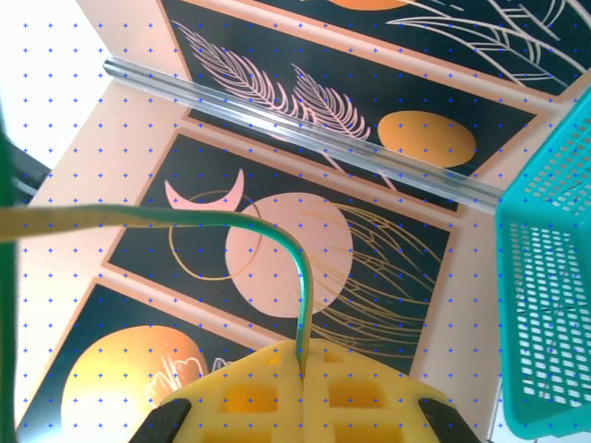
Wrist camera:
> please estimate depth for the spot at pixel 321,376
About 7.1 centimetres.
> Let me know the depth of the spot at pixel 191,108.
About 80.8 centimetres.
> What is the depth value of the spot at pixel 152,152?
About 77.9 centimetres.
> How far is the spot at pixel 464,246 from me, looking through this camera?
About 71.8 centimetres.
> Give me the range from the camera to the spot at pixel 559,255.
About 47.8 centimetres.
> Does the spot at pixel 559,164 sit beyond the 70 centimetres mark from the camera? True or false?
False.
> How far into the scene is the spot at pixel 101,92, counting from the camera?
About 87.8 centimetres.
